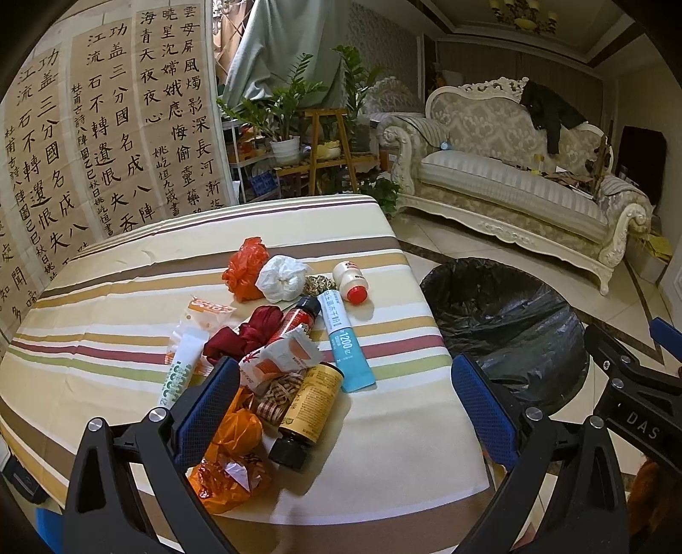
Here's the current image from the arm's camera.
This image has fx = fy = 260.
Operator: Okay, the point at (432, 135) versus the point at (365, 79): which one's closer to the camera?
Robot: the point at (365, 79)
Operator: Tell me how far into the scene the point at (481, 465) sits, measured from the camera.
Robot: 11.6 cm
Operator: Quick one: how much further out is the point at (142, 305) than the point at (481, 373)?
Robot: 15.6 cm
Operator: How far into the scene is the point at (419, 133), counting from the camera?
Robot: 136.6 cm
